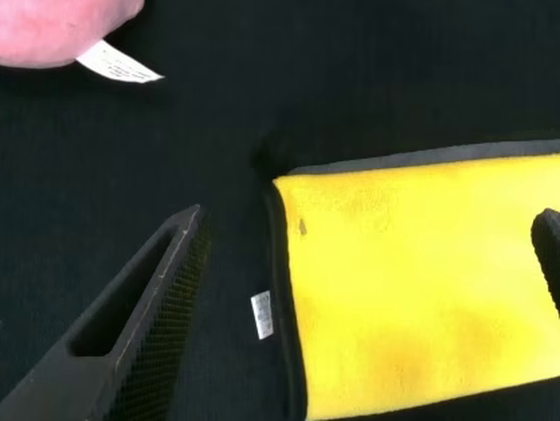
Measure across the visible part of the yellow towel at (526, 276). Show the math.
Actual size ≈ 13.3 cm
Edge pixels: (510, 158), (540, 378)
Apparent size = √((540 - 510)² + (378 - 158)²) = 222 px
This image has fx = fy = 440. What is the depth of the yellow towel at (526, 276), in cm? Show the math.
Depth = focal length · actual size / apparent size = 440 · 13.3 / 222 = 26.4 cm
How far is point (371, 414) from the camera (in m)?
0.25
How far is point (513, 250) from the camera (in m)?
0.26
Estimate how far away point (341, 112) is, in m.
0.28
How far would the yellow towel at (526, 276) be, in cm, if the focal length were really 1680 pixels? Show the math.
Depth = focal length · actual size / apparent size = 1680 · 13.3 / 222 = 100.6 cm
